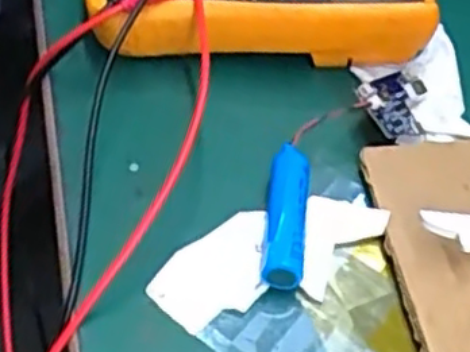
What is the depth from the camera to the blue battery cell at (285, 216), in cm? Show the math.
Opposite edges: (291, 143), (280, 290)
Real size across the view: about 6.7 cm
Size in pixels = sqrt((291 - 280)^2 + (290 - 143)^2) = 147 px
Focal length: about 830 px
Depth = focal length * real size / size in pixels = 830 * 6.7 / 147 = 37.8 cm
